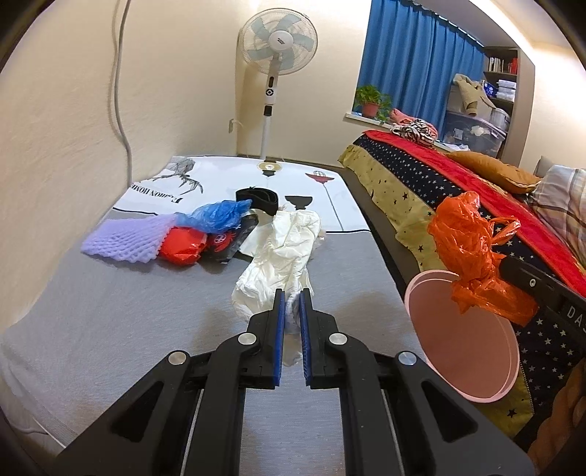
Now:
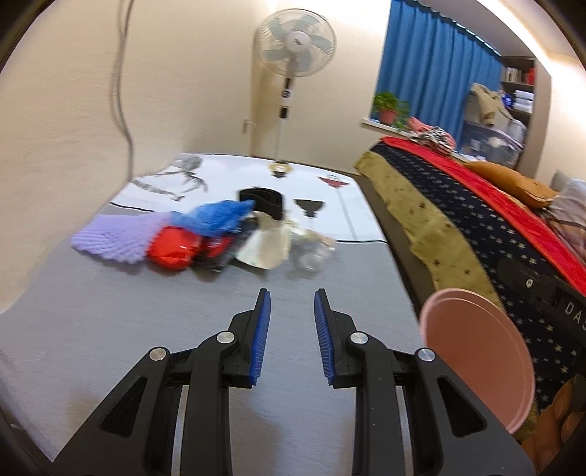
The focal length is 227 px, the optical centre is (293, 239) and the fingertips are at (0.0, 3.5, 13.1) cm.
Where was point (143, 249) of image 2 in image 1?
[155, 249]
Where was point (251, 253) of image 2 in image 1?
[252, 246]
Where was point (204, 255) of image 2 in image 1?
[211, 250]
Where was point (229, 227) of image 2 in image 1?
[231, 224]
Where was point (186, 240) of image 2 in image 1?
[195, 238]
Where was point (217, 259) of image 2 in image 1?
[223, 253]
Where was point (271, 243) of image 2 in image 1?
[268, 236]
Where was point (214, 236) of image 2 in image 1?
[219, 233]
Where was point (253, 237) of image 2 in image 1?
[253, 232]
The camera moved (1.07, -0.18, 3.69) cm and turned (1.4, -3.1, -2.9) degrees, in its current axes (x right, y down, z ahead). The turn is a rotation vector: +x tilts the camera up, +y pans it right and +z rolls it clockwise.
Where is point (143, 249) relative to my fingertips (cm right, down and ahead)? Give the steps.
Same point in image 1: (155, 249)
Lens distortion: too large to triangulate
Estimated depth ~ 20.5 cm
Right of the camera ~ -16.1 cm
Down from the camera ~ 1.1 cm
Offset = (right, down, depth) - fingertips = (-16.1, 1.1, 20.5) - (0.0, 3.5, 13.1) = (-16.1, -2.4, 7.4) cm
Would closing now pinch that exact spot? no
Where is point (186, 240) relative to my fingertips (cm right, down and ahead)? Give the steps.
Same point in image 1: (195, 238)
Lens distortion: too large to triangulate
Estimated depth ~ 23.3 cm
Right of the camera ~ -11.9 cm
Down from the camera ~ 0.1 cm
Offset = (right, down, depth) - fingertips = (-11.9, 0.1, 23.3) - (0.0, 3.5, 13.1) = (-11.9, -3.4, 10.2) cm
Would closing now pinch that exact spot? no
